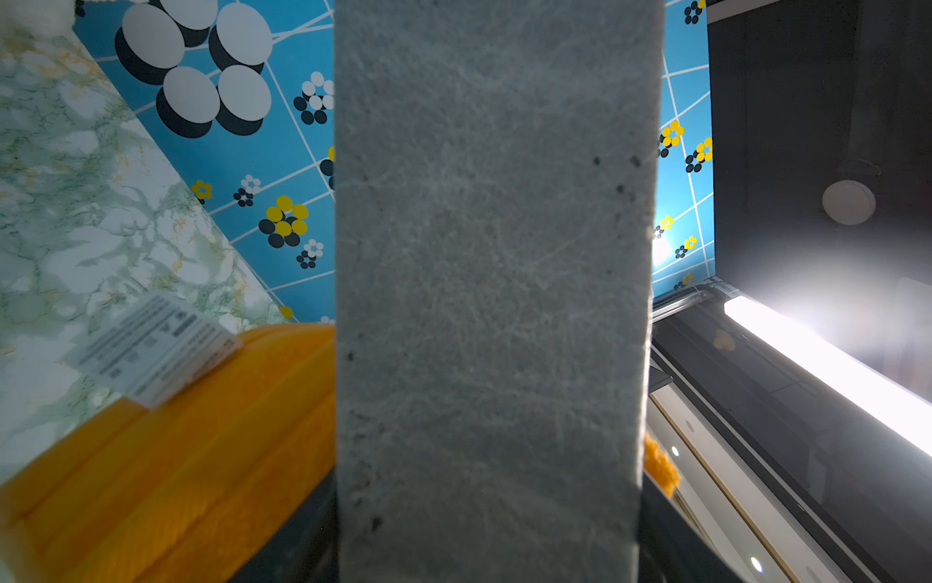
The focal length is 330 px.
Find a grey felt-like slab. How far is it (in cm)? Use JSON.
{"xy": [496, 116], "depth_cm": 6.2}
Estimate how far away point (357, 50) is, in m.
0.063
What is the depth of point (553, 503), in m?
0.068
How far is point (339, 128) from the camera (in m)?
0.064
